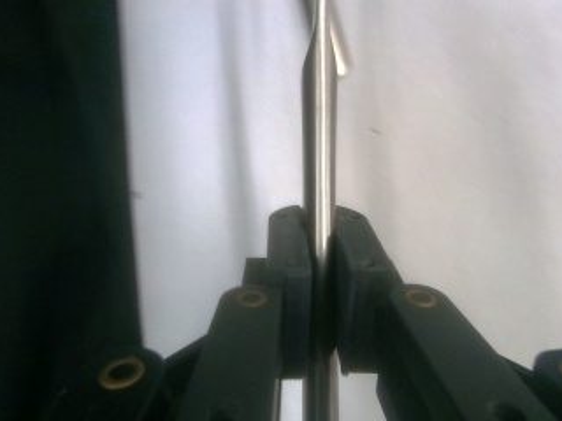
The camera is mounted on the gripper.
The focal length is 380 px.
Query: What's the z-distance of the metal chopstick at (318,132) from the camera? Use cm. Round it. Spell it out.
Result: nine centimetres
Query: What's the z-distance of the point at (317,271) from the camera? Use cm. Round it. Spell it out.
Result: nine centimetres
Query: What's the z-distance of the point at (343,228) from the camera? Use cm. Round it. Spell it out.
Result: nine centimetres
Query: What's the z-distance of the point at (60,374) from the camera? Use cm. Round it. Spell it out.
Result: seventeen centimetres
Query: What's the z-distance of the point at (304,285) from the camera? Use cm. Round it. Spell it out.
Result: seven centimetres
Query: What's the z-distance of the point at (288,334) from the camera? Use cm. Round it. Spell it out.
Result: seven centimetres
